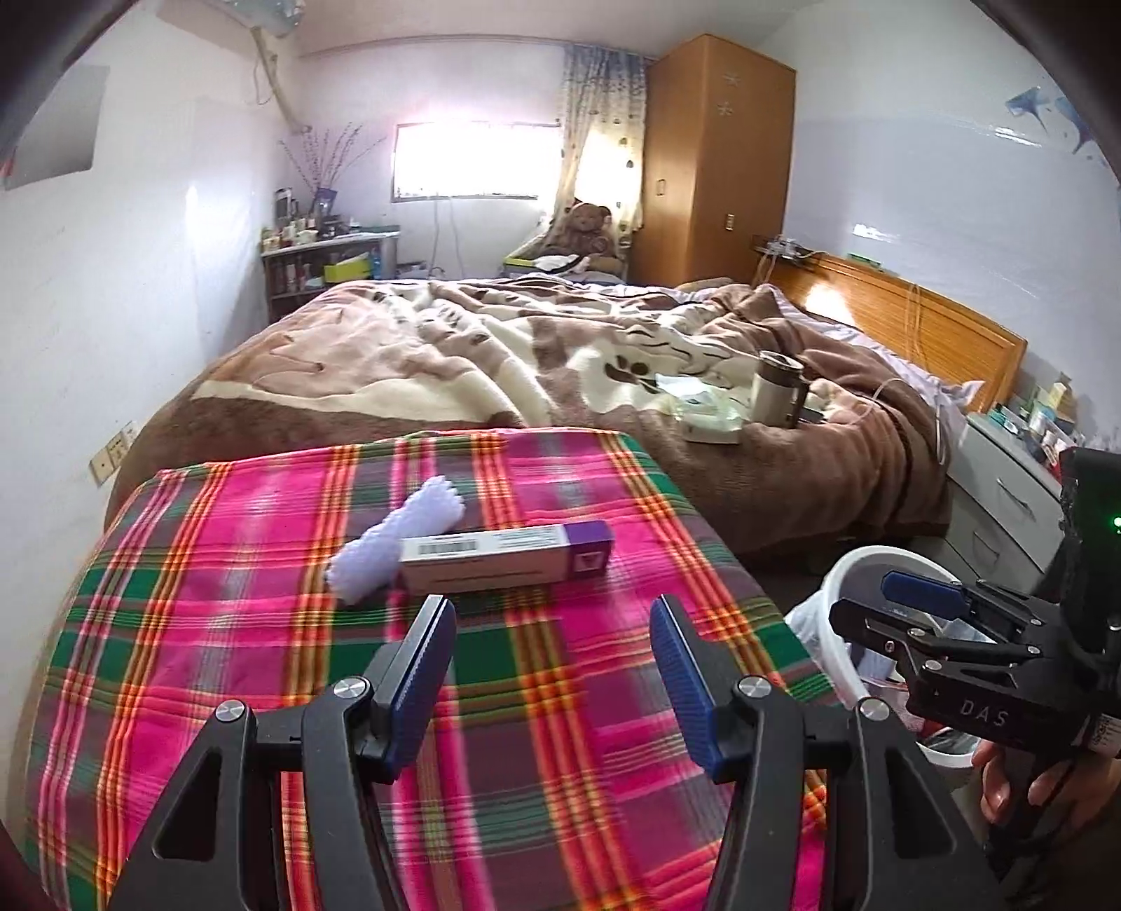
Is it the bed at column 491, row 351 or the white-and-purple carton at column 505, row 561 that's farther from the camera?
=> The bed
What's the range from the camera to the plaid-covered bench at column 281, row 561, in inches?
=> 10.5 inches
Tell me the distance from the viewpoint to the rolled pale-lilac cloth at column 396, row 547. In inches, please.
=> 10.2 inches
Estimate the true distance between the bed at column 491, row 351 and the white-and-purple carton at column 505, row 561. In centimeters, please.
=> 56.6 centimeters
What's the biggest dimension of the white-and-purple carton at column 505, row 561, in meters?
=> 0.132 meters
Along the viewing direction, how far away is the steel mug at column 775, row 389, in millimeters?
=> 668 millimeters
